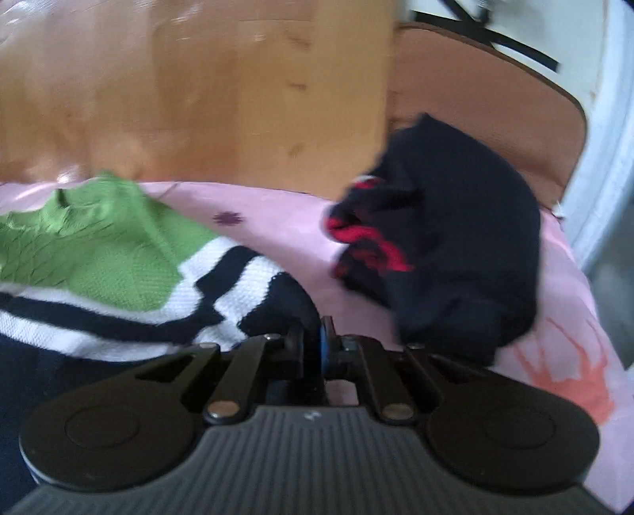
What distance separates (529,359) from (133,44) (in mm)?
533

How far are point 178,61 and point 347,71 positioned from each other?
0.686 feet

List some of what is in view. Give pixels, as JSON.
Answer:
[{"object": "sweater", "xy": [99, 254]}]

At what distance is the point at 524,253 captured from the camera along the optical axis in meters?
0.15

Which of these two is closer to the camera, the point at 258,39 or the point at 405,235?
the point at 405,235

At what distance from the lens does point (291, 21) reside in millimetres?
247

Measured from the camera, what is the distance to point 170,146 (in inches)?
13.81

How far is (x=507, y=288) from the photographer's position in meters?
0.14

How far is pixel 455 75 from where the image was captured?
253 mm

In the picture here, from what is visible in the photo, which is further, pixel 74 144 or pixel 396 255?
pixel 74 144

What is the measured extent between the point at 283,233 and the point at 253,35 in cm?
23.6

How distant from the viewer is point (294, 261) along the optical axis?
21.3 cm

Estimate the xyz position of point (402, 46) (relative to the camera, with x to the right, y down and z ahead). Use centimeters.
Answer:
(9.6, -22.6, 24.7)

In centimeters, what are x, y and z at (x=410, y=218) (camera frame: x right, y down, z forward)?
(6.0, -2.4, 17.4)

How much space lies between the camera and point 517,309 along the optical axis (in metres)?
0.14

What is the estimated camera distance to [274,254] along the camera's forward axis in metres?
0.22

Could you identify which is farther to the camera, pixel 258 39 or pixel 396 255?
pixel 258 39

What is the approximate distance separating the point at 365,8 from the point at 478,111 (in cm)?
17.1
